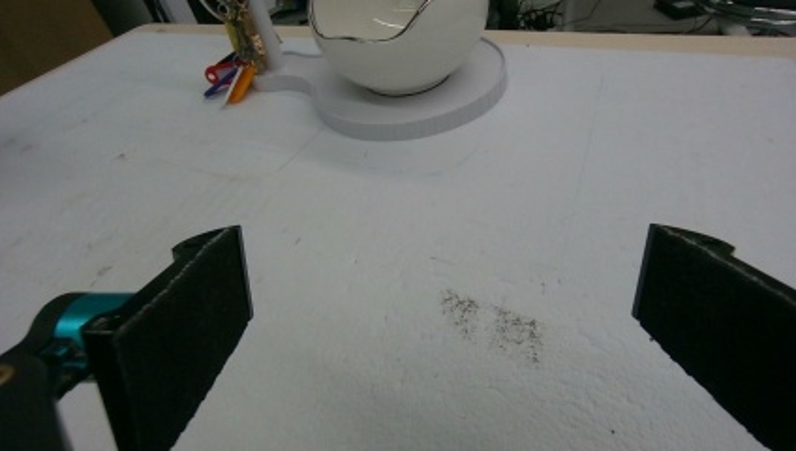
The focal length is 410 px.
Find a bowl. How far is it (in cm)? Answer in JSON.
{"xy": [397, 44], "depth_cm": 26.7}
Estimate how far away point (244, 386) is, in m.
0.19
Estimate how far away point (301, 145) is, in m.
0.32
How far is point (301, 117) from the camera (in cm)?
35.4
